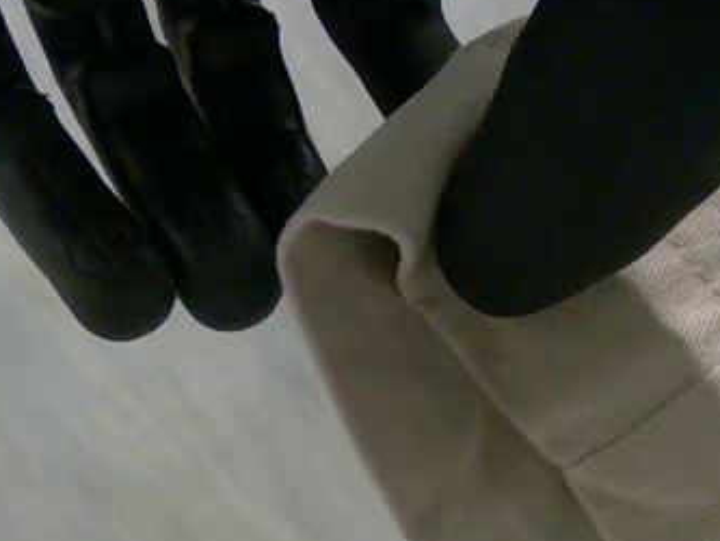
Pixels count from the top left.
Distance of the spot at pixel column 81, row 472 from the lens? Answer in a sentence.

The spot at pixel column 81, row 472 lies at roughly 53.6 centimeters from the camera.

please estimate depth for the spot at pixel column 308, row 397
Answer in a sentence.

By my estimate, the spot at pixel column 308, row 397 is 58.8 centimeters from the camera.

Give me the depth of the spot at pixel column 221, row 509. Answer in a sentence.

The spot at pixel column 221, row 509 appears at a camera distance of 55.8 centimeters.

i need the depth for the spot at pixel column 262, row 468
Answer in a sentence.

From where the picture was taken, the spot at pixel column 262, row 468 is about 57.1 centimeters away.

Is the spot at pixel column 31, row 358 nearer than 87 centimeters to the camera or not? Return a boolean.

True

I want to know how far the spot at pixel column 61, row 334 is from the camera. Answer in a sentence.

The distance between the lens and the spot at pixel column 61, row 334 is 54.3 centimeters.

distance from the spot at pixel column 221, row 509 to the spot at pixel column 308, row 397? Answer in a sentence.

The distance separating the spot at pixel column 221, row 509 and the spot at pixel column 308, row 397 is roughly 9.7 centimeters.

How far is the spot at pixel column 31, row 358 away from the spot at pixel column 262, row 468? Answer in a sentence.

Taking depth into account, the spot at pixel column 31, row 358 and the spot at pixel column 262, row 468 are 16.9 centimeters apart.

